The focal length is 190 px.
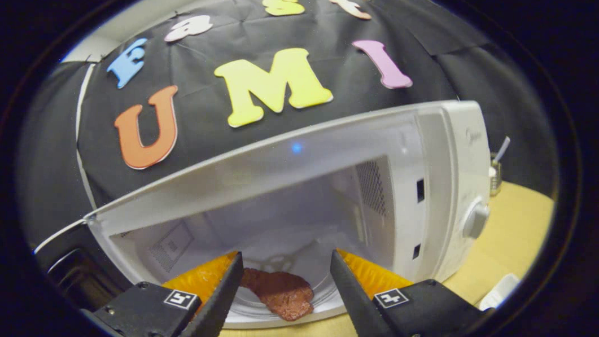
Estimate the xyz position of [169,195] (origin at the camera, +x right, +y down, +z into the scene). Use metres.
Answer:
(-0.083, 0.018, 0.093)

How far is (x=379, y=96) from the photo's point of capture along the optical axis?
0.587 m

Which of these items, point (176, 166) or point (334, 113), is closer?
point (176, 166)

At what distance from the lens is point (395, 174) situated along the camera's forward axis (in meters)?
0.118

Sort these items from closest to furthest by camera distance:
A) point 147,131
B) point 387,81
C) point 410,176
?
point 410,176, point 147,131, point 387,81

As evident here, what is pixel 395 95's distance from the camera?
0.591 metres

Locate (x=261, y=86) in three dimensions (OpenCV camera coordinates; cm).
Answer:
(-12.3, -32.6, 55.6)

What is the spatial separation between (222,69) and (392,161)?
0.668 m

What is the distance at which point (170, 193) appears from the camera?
0.093 metres

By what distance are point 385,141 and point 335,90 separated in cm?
56.6

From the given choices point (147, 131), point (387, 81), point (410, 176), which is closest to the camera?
point (410, 176)

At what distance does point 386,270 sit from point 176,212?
148 mm

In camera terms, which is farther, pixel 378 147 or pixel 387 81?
pixel 387 81

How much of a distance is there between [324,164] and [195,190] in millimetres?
79

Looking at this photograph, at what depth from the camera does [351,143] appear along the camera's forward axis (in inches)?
4.07

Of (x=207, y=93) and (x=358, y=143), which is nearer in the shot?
(x=358, y=143)

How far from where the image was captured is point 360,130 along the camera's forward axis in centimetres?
10.3

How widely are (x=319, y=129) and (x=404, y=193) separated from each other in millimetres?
86

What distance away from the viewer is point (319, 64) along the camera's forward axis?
0.576 meters

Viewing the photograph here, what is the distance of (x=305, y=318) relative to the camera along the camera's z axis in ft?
0.491

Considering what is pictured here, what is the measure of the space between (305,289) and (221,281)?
0.498 ft

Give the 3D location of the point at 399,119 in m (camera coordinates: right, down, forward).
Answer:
(0.069, -0.039, 0.106)

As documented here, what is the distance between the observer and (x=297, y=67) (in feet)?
1.874
